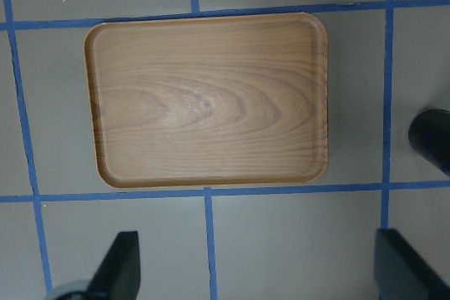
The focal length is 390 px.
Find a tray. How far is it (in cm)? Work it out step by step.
Location: (202, 101)
Edge pixels: (91, 104), (325, 96)
Size in the image = √((325 − 91)² + (104 − 96)²) = 234 px
Real size ≈ 31.0 cm
Depth = focal length × real size / size in the image = 390 × 31.0 / 234 = 51.7 cm
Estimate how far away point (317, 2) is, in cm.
48.8
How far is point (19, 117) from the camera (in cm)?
52.8
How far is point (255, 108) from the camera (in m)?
0.51
